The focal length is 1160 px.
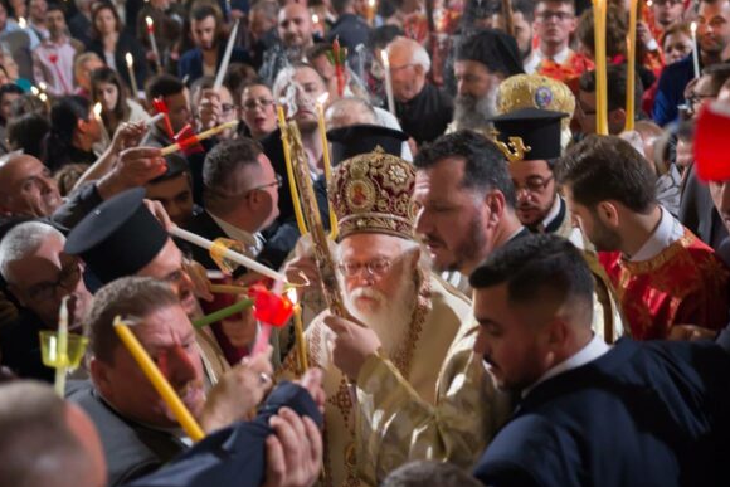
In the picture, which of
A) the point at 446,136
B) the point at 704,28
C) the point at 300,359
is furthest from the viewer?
the point at 704,28

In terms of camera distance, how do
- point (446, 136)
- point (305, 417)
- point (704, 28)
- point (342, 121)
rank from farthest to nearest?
point (704, 28)
point (342, 121)
point (446, 136)
point (305, 417)

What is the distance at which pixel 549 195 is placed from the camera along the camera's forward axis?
171 inches

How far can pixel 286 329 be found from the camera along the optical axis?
3.85 m

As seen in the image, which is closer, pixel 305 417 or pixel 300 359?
pixel 305 417

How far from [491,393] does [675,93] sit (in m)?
4.11

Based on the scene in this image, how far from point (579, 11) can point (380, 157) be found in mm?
7124

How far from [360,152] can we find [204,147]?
7.02 feet

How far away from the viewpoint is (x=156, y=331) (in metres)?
2.58

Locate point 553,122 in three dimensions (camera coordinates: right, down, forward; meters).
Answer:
(0.72, -0.46, 4.48)

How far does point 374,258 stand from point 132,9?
35.4ft

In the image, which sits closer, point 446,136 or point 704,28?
point 446,136

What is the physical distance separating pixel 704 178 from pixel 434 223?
6.89ft

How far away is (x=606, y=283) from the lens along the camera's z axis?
3.30 metres

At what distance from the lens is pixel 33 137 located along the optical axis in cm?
704

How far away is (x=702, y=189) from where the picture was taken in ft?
14.5

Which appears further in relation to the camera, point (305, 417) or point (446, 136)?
point (446, 136)

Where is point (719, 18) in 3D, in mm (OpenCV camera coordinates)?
(2085, -1322, 6871)

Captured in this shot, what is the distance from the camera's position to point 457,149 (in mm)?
3504

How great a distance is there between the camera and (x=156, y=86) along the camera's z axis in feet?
23.2

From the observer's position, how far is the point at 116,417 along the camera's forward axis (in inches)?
101

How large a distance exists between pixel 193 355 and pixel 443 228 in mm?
1063

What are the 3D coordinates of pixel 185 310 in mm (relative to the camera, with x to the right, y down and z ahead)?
(-463, 173, 2981)
